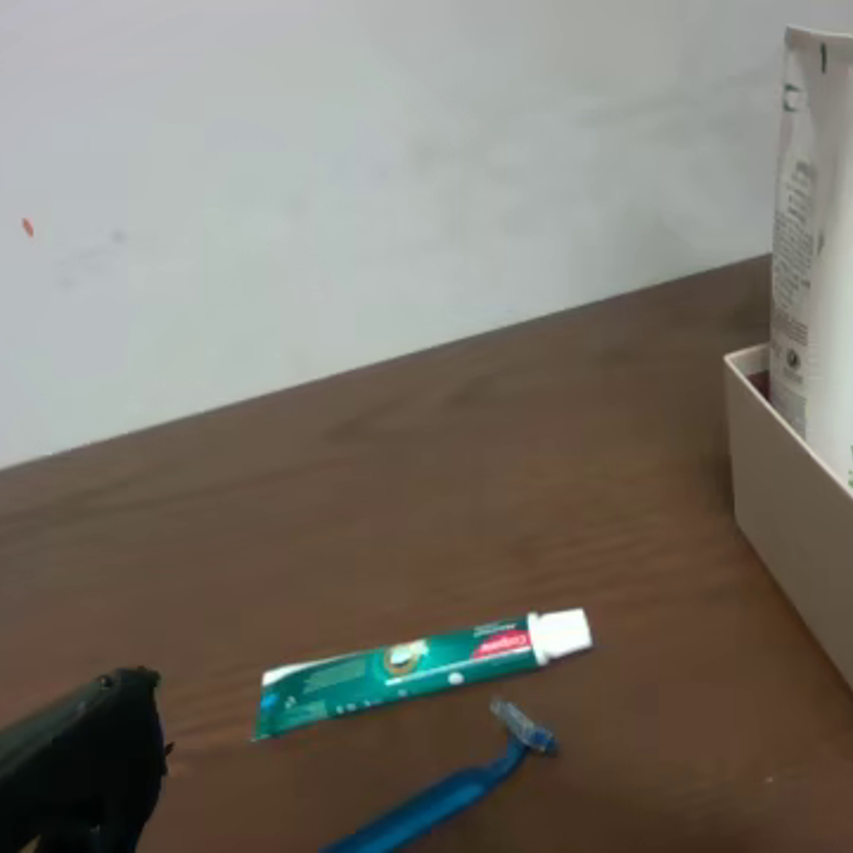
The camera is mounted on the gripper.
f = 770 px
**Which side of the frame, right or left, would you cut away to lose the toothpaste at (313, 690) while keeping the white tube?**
Left.

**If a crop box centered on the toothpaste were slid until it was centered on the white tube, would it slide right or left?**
Right.

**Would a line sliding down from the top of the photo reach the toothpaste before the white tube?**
No.

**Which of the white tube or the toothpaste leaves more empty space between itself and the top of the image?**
The toothpaste.

